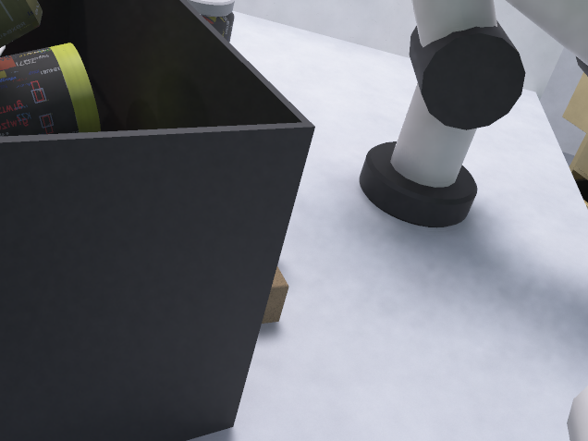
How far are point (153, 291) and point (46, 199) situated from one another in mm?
82

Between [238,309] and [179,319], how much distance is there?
35 millimetres

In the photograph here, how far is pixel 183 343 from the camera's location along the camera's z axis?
1.267 feet

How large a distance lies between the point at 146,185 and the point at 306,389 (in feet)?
0.802

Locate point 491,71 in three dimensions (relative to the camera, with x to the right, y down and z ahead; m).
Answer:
(0.177, -0.133, 0.636)

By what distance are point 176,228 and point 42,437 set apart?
141 millimetres

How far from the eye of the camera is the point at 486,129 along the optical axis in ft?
3.187

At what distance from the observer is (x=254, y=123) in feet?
1.250

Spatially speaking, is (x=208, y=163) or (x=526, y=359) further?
(x=526, y=359)

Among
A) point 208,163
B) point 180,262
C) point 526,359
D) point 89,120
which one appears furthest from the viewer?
point 526,359

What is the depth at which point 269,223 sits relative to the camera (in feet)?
1.193

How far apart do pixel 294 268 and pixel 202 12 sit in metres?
0.279

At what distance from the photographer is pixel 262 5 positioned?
3.701 ft

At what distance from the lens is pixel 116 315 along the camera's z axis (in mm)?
349

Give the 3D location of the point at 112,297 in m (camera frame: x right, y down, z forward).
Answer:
(-0.087, 0.037, 0.341)

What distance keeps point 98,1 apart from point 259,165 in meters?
0.322

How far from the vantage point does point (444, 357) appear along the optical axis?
564mm

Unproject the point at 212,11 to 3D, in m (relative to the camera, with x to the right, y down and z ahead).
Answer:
(-0.082, -0.208, 0.708)

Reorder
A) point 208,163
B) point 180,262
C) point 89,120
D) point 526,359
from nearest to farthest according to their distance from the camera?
point 208,163
point 180,262
point 89,120
point 526,359

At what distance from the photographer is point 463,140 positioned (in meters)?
0.697

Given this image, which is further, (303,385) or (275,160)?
(303,385)

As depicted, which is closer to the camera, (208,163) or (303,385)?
(208,163)

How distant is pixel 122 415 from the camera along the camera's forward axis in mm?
397
